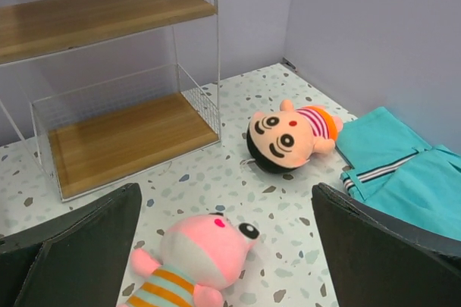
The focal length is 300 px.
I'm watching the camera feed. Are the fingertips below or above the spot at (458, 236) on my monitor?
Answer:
above
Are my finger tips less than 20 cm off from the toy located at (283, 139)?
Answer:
no
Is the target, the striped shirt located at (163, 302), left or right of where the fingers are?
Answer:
left
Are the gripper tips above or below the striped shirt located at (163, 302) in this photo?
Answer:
above
